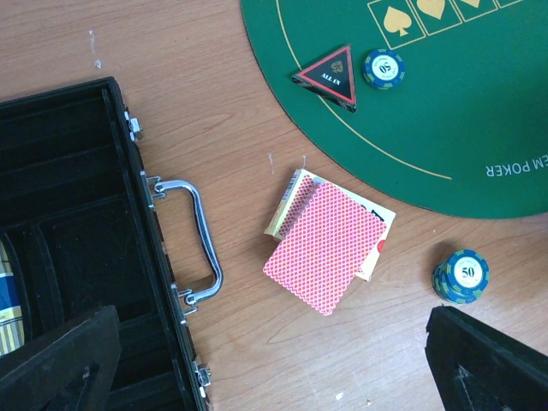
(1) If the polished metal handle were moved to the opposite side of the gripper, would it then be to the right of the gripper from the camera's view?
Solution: yes
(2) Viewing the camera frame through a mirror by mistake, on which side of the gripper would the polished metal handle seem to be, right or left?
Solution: right
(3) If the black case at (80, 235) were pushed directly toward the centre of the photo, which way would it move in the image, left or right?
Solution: right
